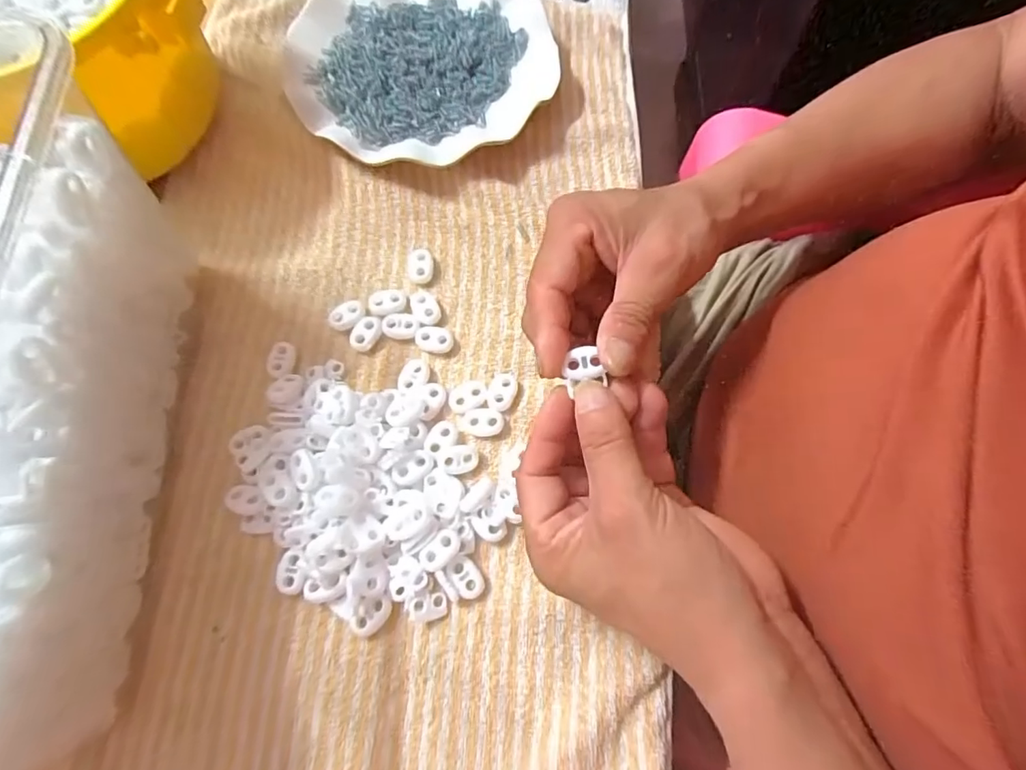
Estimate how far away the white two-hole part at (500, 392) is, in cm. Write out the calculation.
Opposite edges: (502, 373), (502, 412)
Actual size ~ 2.2 cm
Size in pixels = 412 - 373 = 39 px
Focal length ~ 530 px
Distance = focal length * actual size / size in pixels = 530 * 2.2 / 39 = 29.9 cm
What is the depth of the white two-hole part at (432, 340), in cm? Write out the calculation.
Opposite edges: (414, 340), (454, 340)
Actual size ~ 2.4 cm
Size in pixels = 454 - 414 = 40 px
Distance = focal length * actual size / size in pixels = 530 * 2.4 / 40 = 31.8 cm
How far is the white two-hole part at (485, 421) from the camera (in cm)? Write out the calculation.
Opposite edges: (459, 422), (505, 422)
Actual size ~ 2.5 cm
Size in pixels = 505 - 459 = 46 px
Distance = focal length * actual size / size in pixels = 530 * 2.5 / 46 = 28.8 cm
